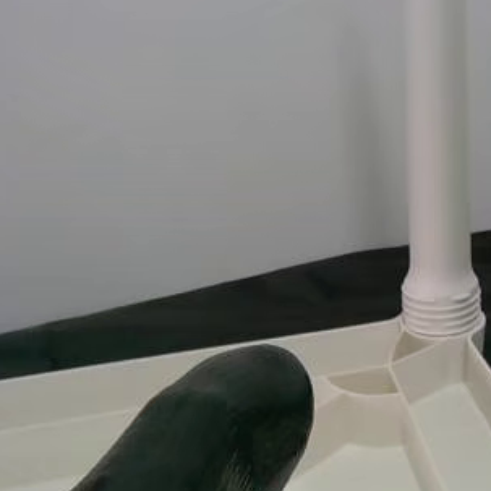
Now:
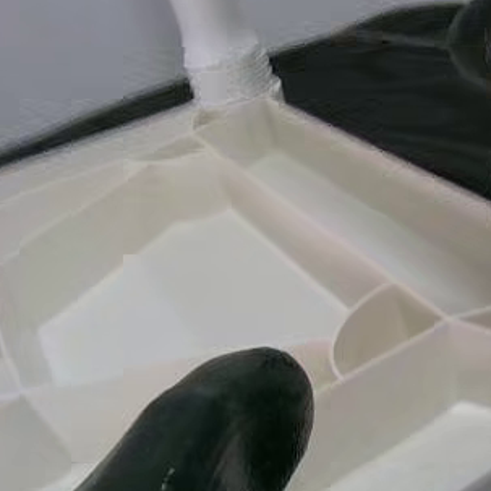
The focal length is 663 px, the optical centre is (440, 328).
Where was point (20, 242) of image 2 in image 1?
hidden
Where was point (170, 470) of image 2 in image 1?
on the gripper
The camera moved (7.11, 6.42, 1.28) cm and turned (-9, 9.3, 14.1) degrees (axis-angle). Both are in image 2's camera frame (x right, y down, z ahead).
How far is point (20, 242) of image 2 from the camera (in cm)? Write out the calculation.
Same point in image 1: hidden, so can't triangulate
Depth ≈ 30.1 cm
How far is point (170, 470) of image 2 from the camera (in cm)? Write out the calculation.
Same point in image 1: it moves with the camera, so can't triangulate
Depth ≈ 6.4 cm
